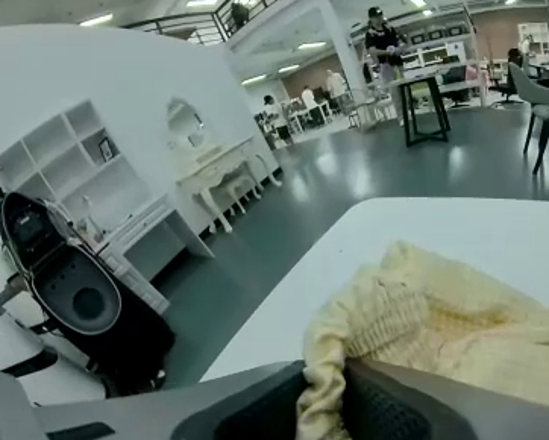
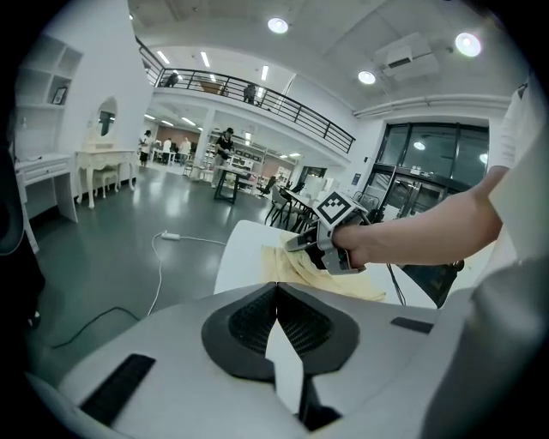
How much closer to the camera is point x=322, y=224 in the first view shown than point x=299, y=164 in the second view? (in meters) 5.27
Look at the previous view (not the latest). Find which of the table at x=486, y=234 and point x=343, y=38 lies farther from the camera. point x=343, y=38
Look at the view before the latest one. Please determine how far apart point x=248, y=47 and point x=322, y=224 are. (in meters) 4.84
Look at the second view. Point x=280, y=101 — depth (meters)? 3.63
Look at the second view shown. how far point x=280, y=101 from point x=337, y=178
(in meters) 3.88
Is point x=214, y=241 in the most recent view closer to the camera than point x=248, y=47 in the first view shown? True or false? True
